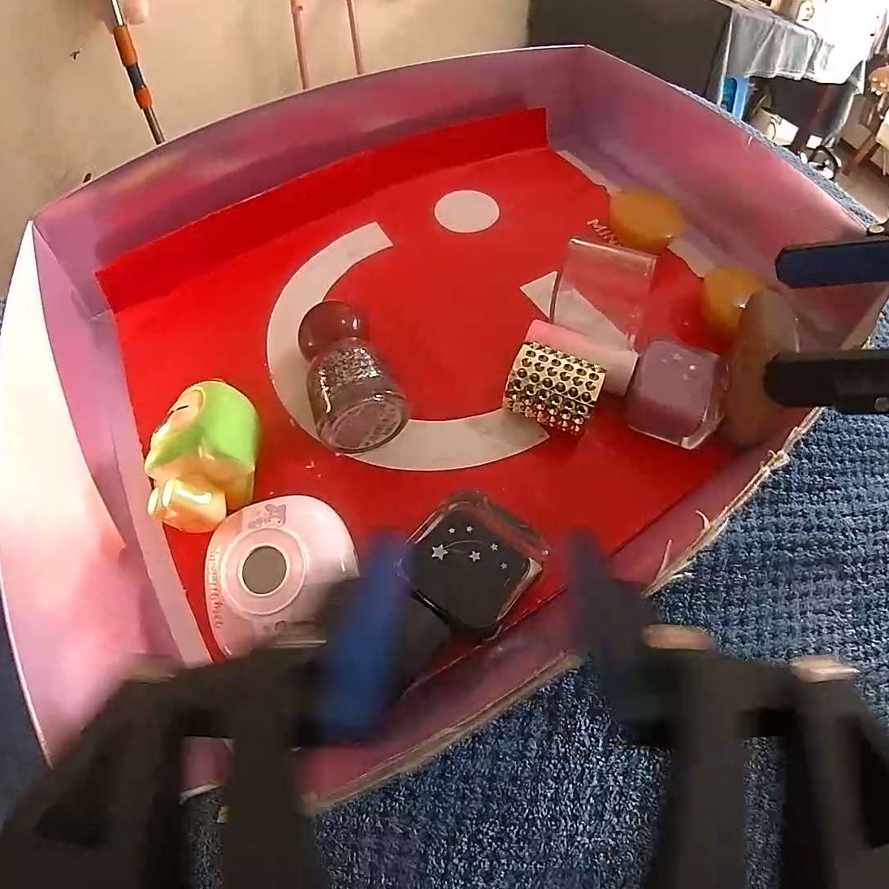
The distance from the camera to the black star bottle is 0.125 m.
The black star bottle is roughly 0.033 m across.
